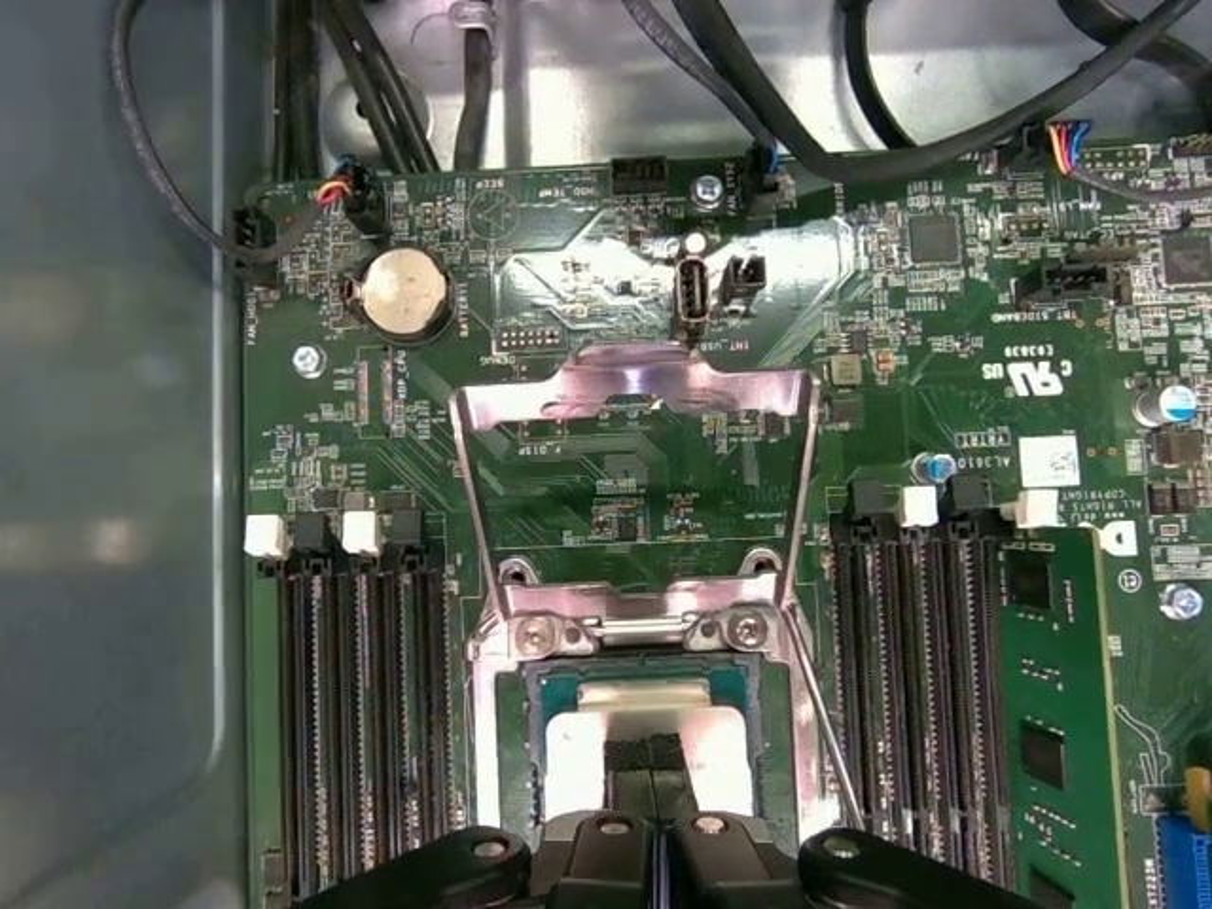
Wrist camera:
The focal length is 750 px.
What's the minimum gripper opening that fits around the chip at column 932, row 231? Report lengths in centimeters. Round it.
Roughly 1 cm.
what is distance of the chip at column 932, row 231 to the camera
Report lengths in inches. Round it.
Roughly 7 in.
